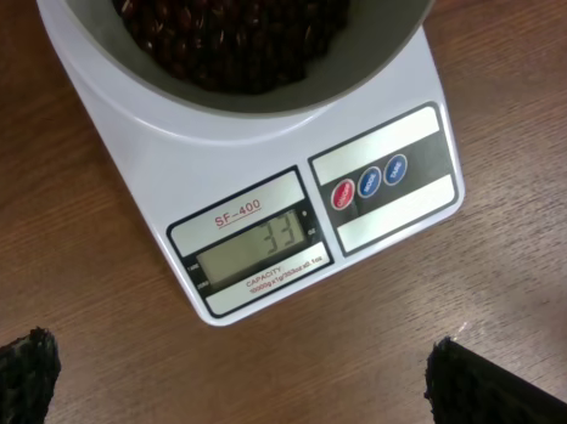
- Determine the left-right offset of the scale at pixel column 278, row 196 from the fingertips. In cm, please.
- 1.4 centimetres to the right
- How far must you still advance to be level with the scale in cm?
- about 10.3 centimetres
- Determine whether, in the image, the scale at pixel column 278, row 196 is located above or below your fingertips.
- above
